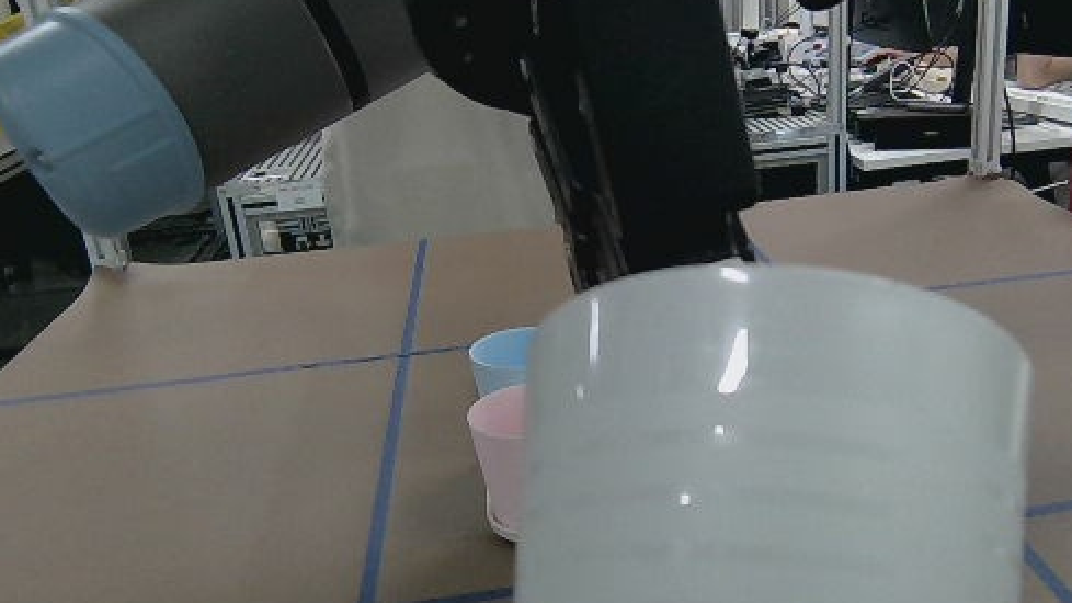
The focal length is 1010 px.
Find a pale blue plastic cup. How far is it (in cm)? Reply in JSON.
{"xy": [500, 354], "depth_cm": 77.3}
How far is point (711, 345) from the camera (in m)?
0.13
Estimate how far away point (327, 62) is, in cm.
37.8
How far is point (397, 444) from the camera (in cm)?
80.4
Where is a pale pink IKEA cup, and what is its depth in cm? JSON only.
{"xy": [500, 413], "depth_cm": 68.0}
